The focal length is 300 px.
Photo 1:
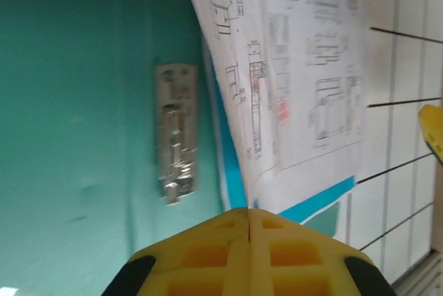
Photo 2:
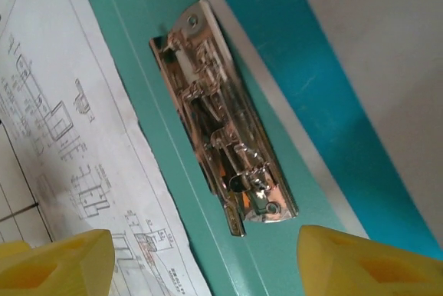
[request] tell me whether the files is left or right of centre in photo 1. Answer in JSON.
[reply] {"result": "right"}
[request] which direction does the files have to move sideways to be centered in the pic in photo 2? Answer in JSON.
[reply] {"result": "right"}
